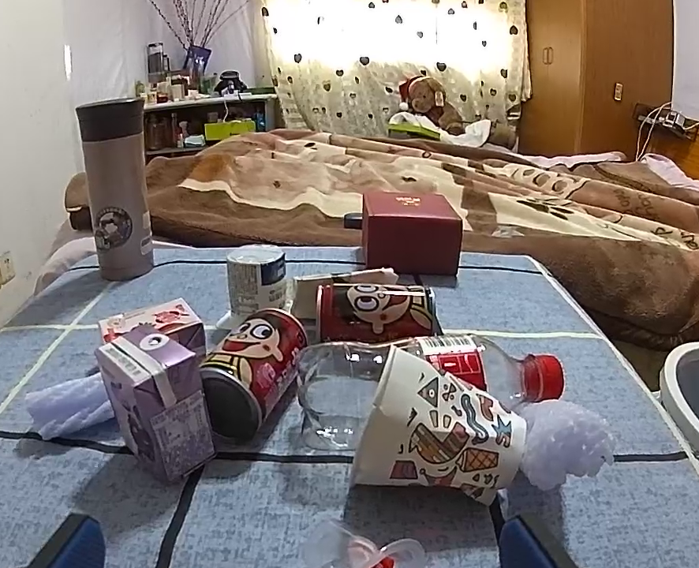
[INFO] the spot at pixel (278, 40) depth value: 2433 millimeters.
[INFO] larger camera distance the spot at pixel (429, 348) or the spot at pixel (319, 55): The spot at pixel (319, 55).
[INFO] the spot at pixel (32, 517) or the spot at pixel (409, 177) farther away: The spot at pixel (409, 177).
